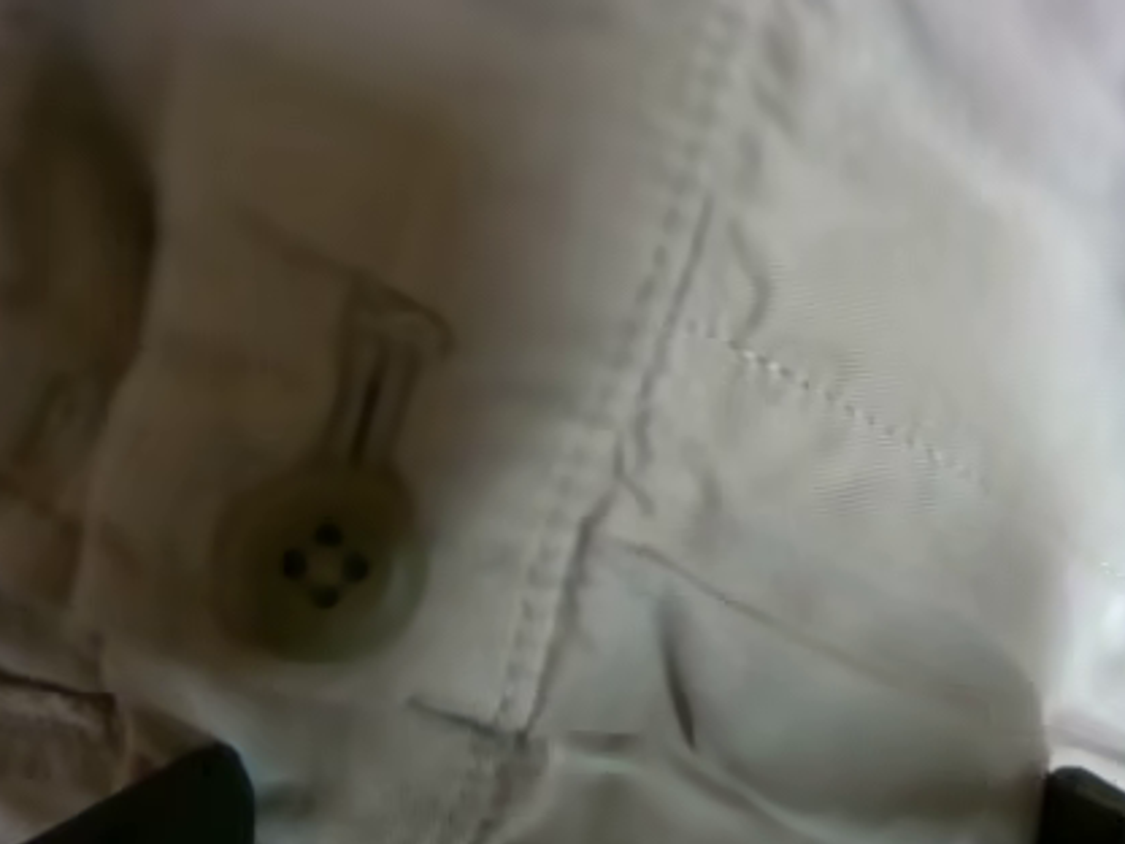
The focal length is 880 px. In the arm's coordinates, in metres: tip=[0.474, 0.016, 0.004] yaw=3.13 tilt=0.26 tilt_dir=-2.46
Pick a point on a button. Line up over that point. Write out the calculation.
Button: pixel (325, 564)
Going straight down, the gripper lands at: (635, 800)
Error right in the image ≈ -0.029 m
Error up in the image ≈ 0.028 m
Image right, in the arm's axes = (cos(yaw), sin(yaw)) = (cos(3.13), sin(3.13)) = (-1.000, 0.012)
Image up, in the arm's axes = (-sin(yaw), cos(yaw)) = (-0.012, -1.000)
Move = error right · image right + error up · image up = -0.029 · (-1.000, 0.012) + 0.028 · (-0.012, -1.000) = (0.029, -0.028) m
Goal = tip + move = (0.474, 0.016) + (0.029, -0.028) = (0.503, -0.012) m
Length of the move = √(0.029² + (-0.028)²) = 0.040 m
Already lined up (within 0.02 m)? 0.040 ≥ 0.02, so no
